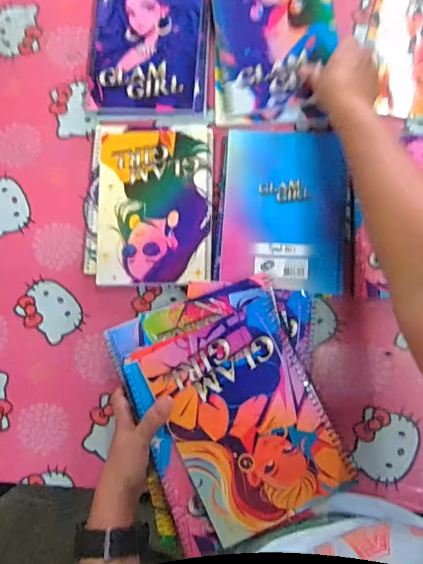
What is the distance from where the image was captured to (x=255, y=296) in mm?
472

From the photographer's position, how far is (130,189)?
21.88 inches

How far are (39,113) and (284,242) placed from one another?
0.380 m

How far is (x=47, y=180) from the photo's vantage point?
584 mm

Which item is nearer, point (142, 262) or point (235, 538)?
point (235, 538)

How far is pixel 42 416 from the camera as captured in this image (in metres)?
0.551

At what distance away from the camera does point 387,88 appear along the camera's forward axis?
1.746ft

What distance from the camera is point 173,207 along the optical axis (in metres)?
0.546

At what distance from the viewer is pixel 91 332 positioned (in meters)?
0.554

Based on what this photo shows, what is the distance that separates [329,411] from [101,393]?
0.280 metres

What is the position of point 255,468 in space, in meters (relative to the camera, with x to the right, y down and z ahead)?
(0.043, 0.181, 0.421)

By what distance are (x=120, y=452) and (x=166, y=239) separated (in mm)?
251

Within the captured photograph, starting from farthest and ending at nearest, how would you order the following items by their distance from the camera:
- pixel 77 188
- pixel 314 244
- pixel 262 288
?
pixel 77 188
pixel 314 244
pixel 262 288

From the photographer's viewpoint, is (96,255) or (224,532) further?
(96,255)

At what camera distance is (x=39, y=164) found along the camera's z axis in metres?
0.587

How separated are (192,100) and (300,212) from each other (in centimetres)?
20.4

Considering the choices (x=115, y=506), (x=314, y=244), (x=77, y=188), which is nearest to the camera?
(x=115, y=506)

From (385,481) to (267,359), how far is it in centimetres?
21.8

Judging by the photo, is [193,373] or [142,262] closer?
[193,373]

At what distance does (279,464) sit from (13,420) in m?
0.348

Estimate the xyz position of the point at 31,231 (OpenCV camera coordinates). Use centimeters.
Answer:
(-24.1, -6.8, 58.1)

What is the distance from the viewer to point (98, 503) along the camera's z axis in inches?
16.37

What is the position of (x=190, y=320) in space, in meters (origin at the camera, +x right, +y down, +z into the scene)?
(-0.023, 0.042, 0.475)
